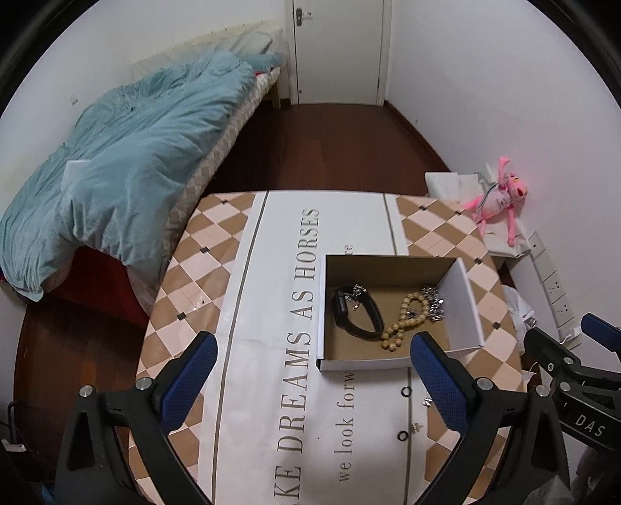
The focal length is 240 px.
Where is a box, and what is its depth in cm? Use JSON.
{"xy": [389, 277], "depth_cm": 30.0}
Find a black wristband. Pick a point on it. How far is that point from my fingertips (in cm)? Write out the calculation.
Where the fingertips would meet: at (312, 326), depth ≈ 13.1 cm
Black wristband: at (341, 314), depth ≈ 26.8 cm
Ahead = object depth - fingertip depth = 26.8 - 13.1 = 13.7 cm
Right of the fingertips ≈ 3.3 cm
Down from the fingertips ≈ 2.3 cm
Distance = √(ahead² + right² + down²) = √(13.7² + 3.3² + 2.3²) = 14.3 cm
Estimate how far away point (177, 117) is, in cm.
48.1
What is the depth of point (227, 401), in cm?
23.5
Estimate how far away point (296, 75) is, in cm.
169.8
